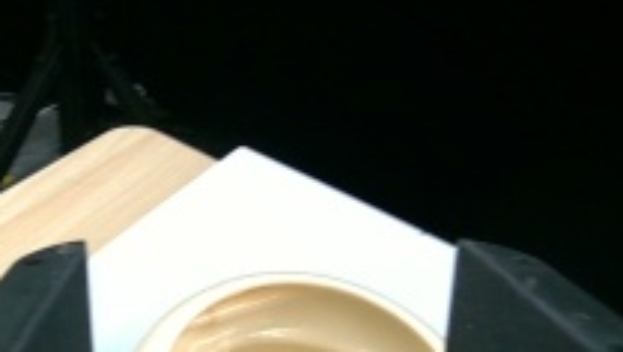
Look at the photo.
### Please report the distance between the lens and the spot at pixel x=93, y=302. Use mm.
300 mm

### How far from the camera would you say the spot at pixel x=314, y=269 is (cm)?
34.6 cm

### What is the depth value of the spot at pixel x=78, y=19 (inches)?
48.5 in

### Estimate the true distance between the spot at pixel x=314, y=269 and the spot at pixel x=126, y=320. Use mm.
104 mm

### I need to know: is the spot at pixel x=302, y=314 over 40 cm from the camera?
no

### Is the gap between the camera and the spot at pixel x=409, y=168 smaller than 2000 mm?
yes

